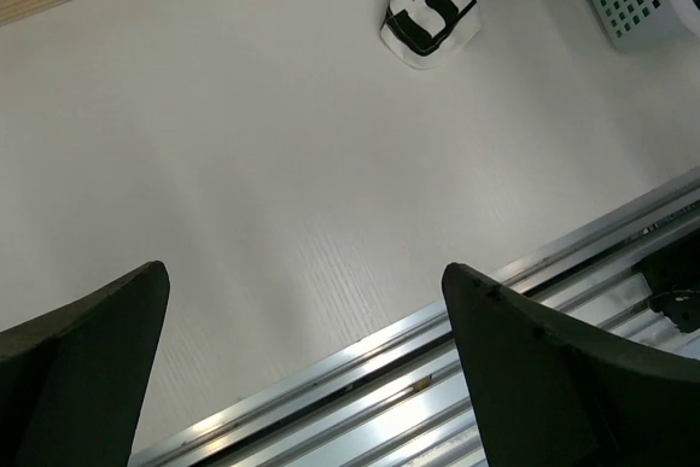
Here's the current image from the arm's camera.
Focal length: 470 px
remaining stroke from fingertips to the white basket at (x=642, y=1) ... 290 mm
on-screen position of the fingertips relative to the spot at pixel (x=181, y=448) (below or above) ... above
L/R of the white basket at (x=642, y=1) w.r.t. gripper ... right
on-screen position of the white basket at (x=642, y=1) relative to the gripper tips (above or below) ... above
